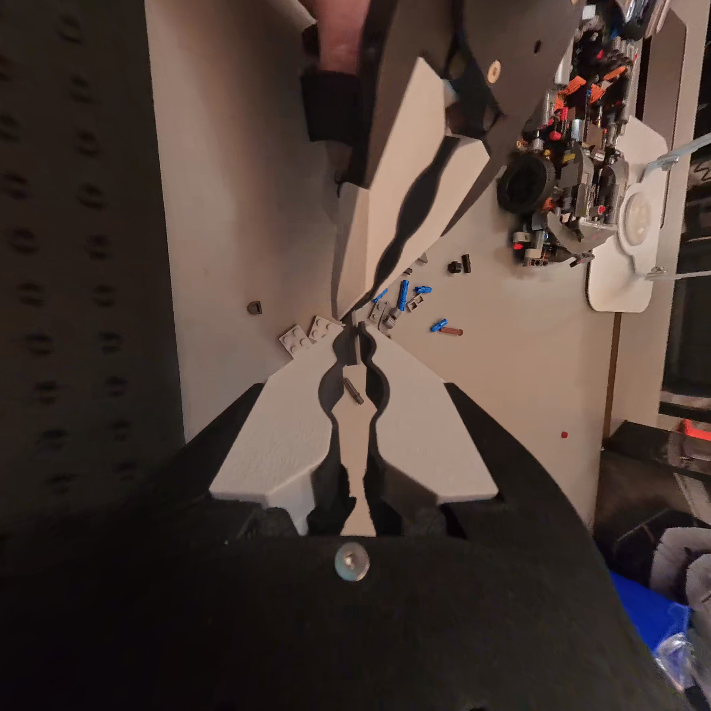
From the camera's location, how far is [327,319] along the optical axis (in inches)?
8.25

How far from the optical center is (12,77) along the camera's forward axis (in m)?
0.116

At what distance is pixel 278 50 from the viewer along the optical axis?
176 millimetres

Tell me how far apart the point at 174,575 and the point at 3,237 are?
15.7 centimetres

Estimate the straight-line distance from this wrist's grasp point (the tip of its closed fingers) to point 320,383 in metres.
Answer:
0.064

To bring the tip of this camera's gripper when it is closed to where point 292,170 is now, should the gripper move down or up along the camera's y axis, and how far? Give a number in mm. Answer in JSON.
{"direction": "up", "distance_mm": 101}

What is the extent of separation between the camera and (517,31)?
0.343 feet

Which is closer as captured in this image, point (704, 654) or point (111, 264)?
point (111, 264)

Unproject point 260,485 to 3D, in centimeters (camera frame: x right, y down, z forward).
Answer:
(-2.1, 2.8, 6.5)

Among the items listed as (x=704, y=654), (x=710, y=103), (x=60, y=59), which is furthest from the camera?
(x=710, y=103)

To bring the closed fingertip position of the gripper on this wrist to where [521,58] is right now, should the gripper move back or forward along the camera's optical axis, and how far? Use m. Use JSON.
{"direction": "back", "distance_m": 0.040}

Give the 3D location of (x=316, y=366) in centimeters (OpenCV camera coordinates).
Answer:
(-1.3, 0.4, 10.2)

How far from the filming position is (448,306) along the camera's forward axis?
0.851 ft

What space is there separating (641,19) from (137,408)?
1.403 ft

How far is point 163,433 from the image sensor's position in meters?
0.159

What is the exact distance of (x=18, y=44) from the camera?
0.116 metres

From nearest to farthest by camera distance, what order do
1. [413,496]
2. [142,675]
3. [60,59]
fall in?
[142,675] < [413,496] < [60,59]

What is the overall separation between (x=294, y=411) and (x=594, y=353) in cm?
43.4

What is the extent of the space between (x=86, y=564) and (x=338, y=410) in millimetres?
153

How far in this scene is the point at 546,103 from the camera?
0.751ft

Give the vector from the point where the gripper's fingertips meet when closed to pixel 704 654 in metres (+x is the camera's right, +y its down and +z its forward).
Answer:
(0.391, 0.350, 0.182)

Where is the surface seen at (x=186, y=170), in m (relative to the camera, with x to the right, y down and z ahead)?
(-0.092, -0.101, 0.162)

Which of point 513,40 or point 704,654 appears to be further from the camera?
point 704,654

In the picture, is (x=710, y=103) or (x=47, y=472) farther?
(x=710, y=103)

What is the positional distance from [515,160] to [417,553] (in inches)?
12.11

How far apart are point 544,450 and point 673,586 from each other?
0.741 ft

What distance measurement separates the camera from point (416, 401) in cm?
8.8
